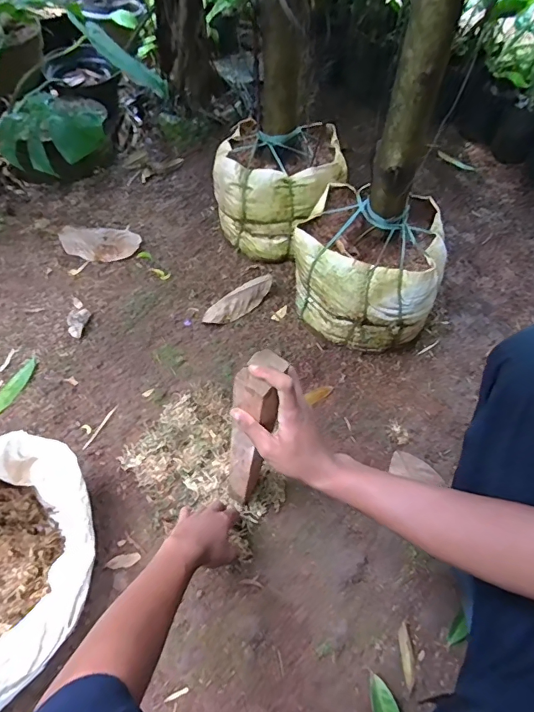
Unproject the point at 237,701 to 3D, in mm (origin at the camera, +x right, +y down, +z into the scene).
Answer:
(-41, 473, 607)

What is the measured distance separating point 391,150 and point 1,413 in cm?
85.4

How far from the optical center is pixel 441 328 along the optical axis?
3.362 ft

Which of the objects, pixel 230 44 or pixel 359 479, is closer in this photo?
pixel 359 479

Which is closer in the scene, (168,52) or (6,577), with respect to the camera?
(6,577)

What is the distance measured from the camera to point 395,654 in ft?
2.086

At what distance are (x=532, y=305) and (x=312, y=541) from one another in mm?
801

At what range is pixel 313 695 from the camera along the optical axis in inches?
24.05

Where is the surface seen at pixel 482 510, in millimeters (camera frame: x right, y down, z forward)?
(207, 149, 426)

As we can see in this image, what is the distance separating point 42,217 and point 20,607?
98.5cm

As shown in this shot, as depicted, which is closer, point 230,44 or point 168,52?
point 168,52

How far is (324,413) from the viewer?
2.876 feet

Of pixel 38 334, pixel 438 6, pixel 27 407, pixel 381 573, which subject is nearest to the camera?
pixel 438 6

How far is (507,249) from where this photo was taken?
48.06 inches

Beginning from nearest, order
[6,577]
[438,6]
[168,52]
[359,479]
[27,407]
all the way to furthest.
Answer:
[359,479], [438,6], [6,577], [27,407], [168,52]

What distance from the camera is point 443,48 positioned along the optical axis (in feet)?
1.966

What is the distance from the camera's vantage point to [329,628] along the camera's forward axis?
659mm

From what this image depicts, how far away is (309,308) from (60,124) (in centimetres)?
71.7

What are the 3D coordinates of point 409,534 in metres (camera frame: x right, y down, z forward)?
(0.146, 0.182, 0.452)

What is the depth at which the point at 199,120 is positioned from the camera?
145.8 cm

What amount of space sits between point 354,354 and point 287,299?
213mm

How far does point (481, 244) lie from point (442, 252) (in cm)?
44.5

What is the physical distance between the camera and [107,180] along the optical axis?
133.0cm
